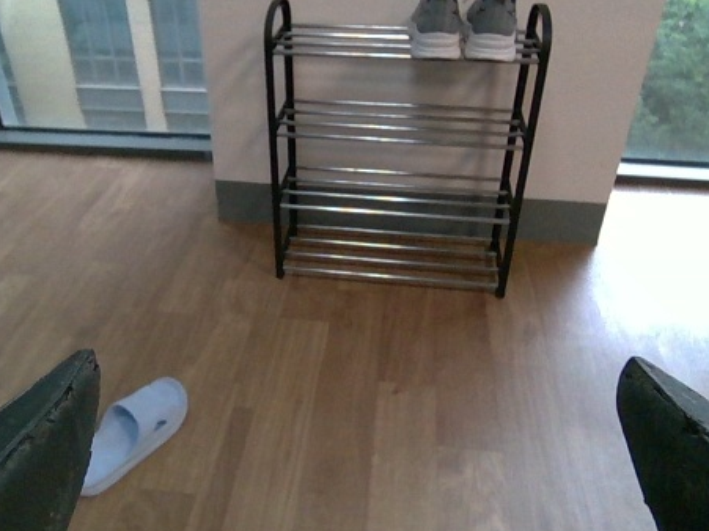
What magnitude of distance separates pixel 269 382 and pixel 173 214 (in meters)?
0.593

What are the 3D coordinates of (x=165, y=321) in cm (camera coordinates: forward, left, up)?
(117.9, 36.0, -10.6)

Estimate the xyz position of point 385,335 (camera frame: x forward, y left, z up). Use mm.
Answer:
(1190, -57, -130)

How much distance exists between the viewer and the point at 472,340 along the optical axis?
119.4 centimetres

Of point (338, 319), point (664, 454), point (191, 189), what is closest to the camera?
point (664, 454)

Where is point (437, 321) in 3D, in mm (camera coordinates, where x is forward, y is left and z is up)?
(1228, -158, -106)

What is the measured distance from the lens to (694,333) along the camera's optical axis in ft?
4.071

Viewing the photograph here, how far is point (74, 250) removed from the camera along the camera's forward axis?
1349 mm

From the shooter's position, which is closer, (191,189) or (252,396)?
(252,396)

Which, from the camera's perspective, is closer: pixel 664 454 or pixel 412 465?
pixel 664 454

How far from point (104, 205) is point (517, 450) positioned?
1.091 m

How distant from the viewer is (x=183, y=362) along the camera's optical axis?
110.1cm

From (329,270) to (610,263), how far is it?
620 millimetres

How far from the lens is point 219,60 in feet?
4.193

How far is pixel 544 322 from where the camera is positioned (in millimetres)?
1243

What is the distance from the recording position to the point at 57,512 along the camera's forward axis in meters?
0.085

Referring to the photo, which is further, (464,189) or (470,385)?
(464,189)

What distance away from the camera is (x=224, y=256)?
4.451ft

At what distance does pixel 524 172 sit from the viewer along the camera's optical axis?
121.2cm

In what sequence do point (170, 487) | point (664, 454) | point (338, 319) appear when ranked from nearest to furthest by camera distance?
point (664, 454) → point (170, 487) → point (338, 319)

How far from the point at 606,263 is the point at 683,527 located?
1416 mm

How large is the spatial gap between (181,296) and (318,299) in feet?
0.900

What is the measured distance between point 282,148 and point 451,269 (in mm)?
462
